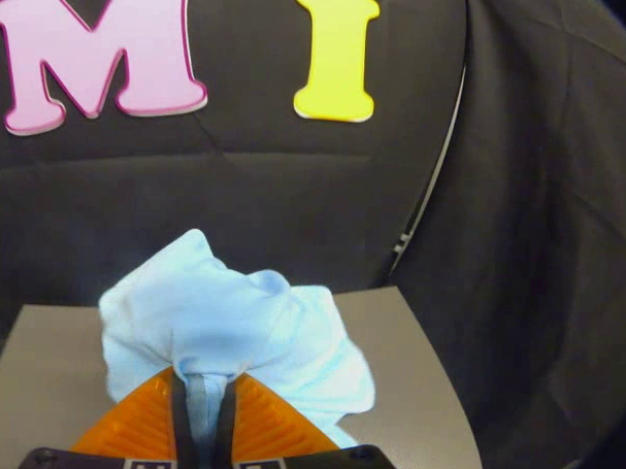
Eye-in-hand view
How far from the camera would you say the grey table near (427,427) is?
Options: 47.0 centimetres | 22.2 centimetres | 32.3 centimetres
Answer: 22.2 centimetres
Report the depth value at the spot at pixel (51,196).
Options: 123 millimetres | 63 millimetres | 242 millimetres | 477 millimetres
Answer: 477 millimetres
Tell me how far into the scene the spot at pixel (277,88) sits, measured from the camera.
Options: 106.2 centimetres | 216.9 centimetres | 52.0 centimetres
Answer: 52.0 centimetres
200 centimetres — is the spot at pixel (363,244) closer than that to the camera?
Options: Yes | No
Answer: Yes
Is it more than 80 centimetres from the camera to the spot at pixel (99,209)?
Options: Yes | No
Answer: No
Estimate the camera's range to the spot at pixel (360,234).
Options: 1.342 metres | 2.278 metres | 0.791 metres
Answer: 0.791 metres
